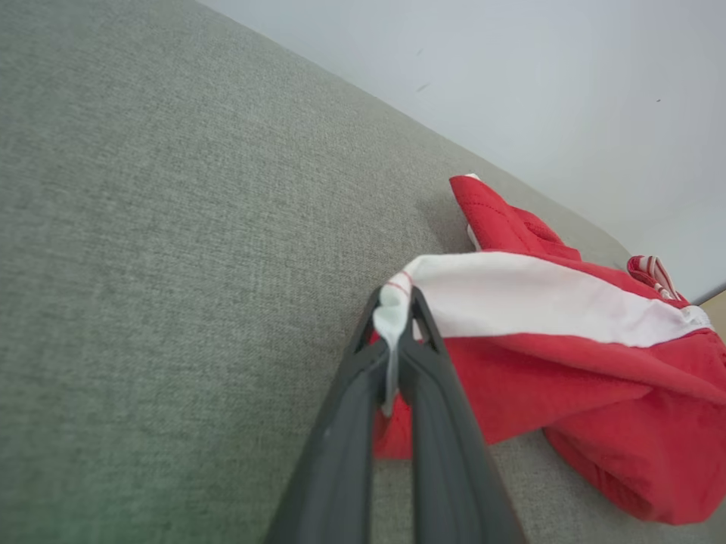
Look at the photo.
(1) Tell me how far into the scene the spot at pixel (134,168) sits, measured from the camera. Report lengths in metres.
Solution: ~0.133 metres
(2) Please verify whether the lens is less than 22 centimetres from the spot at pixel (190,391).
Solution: yes
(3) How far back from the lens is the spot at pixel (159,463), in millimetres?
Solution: ~93 millimetres
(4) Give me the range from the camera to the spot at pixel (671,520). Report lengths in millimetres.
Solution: ~157 millimetres
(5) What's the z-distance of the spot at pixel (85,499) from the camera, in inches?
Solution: ~3.2 inches
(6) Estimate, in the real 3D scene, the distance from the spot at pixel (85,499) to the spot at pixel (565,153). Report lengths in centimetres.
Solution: ~68.8 centimetres
